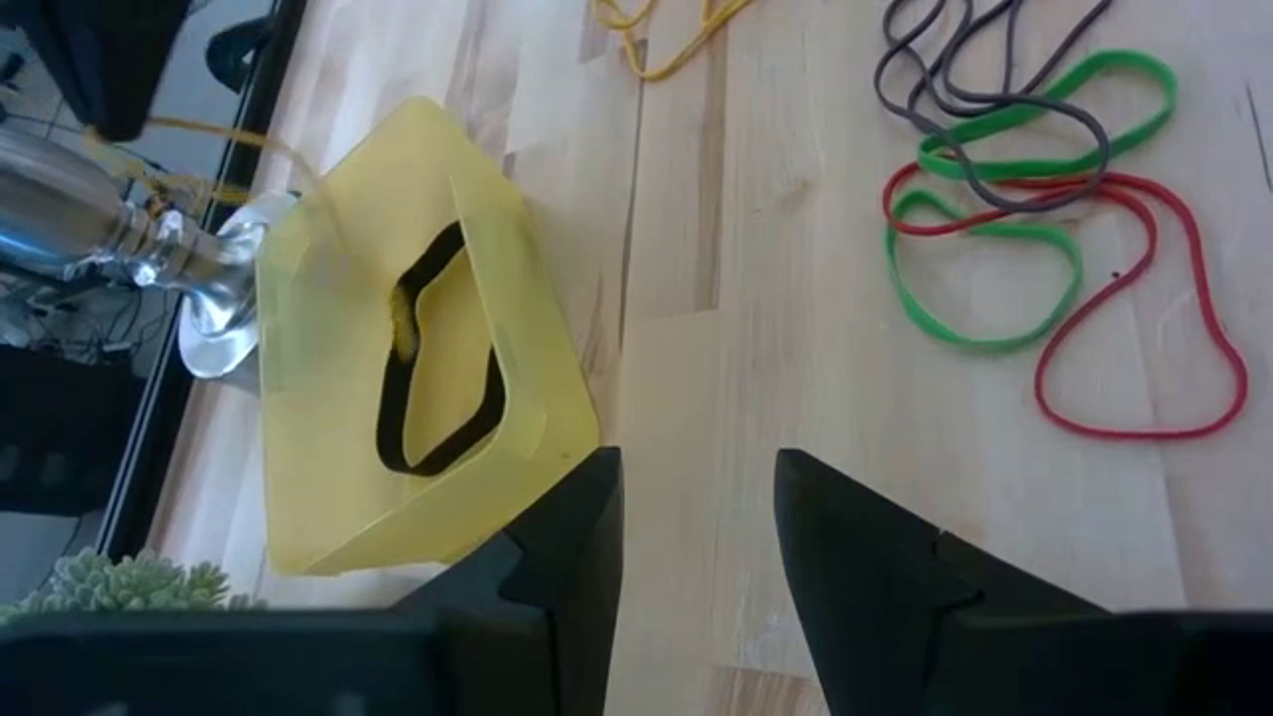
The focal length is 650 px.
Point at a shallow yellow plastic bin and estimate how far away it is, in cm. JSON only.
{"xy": [394, 189], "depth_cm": 32.5}
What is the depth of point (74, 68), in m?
0.191
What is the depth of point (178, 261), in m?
0.353
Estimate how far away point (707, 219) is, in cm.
27.0
